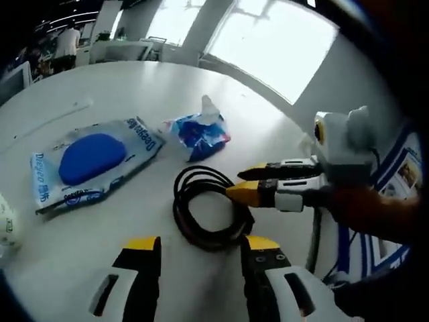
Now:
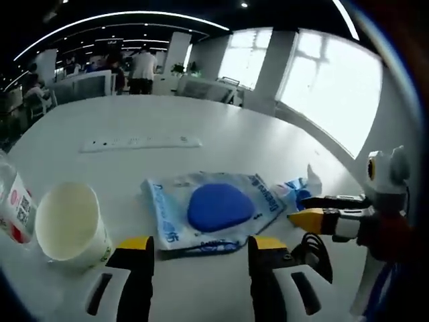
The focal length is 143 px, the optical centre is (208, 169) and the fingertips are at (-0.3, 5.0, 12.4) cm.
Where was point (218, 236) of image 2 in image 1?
[84, 187]
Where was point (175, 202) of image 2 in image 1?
[51, 165]
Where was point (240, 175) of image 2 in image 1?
[117, 121]
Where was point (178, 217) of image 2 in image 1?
[52, 178]
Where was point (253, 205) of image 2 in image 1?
[125, 148]
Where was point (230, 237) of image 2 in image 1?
[97, 186]
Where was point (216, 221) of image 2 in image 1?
[84, 172]
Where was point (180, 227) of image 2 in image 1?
[52, 186]
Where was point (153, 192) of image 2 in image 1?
[33, 162]
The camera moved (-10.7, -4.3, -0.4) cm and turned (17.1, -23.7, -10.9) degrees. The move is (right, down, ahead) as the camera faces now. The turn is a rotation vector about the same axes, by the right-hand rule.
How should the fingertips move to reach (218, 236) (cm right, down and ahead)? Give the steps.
Same point in image 1: (84, 187)
Lens distortion: too large to triangulate
Depth ≈ 16.5 cm
Right of the camera ≈ 1.2 cm
Down from the camera ≈ 8.4 cm
Offset = (right, down, depth) − fingertips = (1.2, 8.4, 16.5) − (-0.3, 5.0, 12.4) = (1.5, 3.4, 4.1) cm
Between the fingers? no
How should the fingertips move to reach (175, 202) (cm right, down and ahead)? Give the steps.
Same point in image 1: (51, 165)
Lens distortion: too large to triangulate
Depth ≈ 18.8 cm
Right of the camera ≈ -4.5 cm
Down from the camera ≈ 4.6 cm
Offset = (right, down, depth) − fingertips = (-4.5, 4.6, 18.8) − (-0.3, 5.0, 12.4) = (-4.2, -0.4, 6.4) cm
Between the fingers? no
